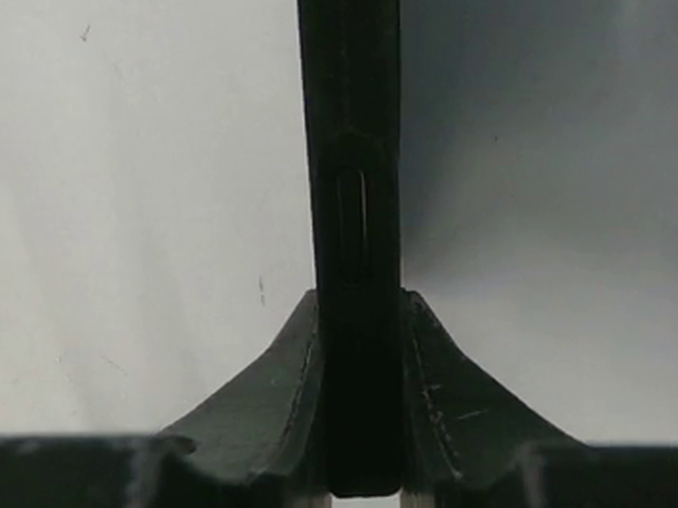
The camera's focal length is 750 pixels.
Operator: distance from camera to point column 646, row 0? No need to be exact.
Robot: approx. 13 cm
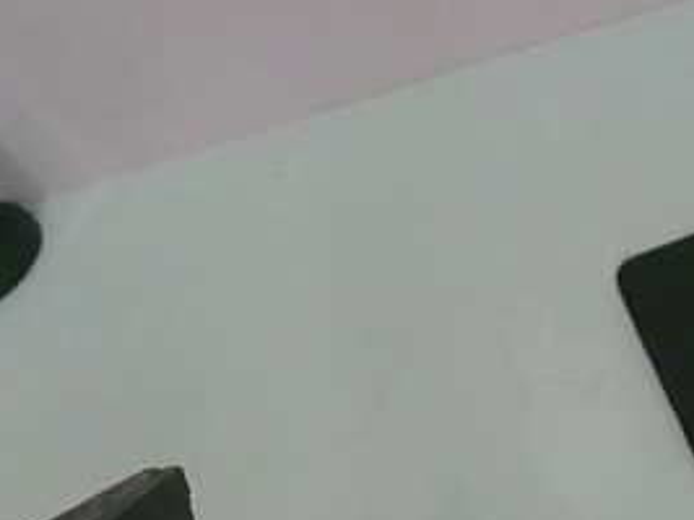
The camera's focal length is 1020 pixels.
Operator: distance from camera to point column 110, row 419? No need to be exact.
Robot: approx. 67 cm
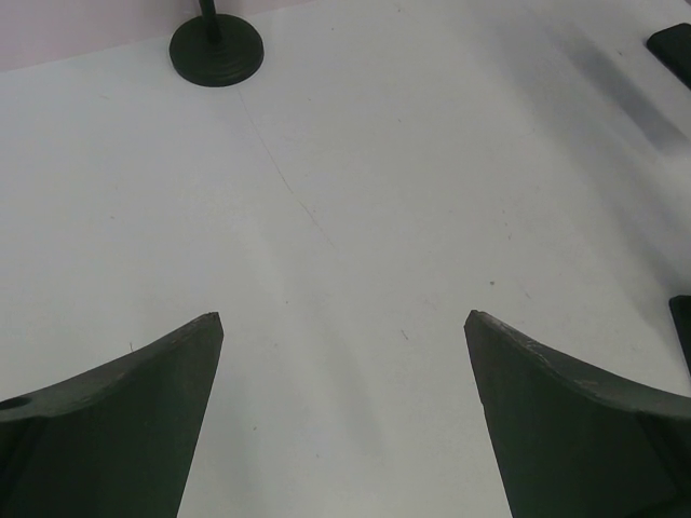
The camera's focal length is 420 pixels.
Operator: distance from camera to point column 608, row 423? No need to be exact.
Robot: approx. 7 cm
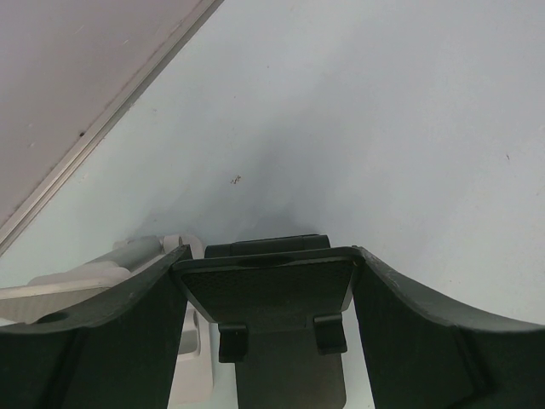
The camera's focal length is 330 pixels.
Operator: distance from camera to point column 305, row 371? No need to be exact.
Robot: approx. 21 cm
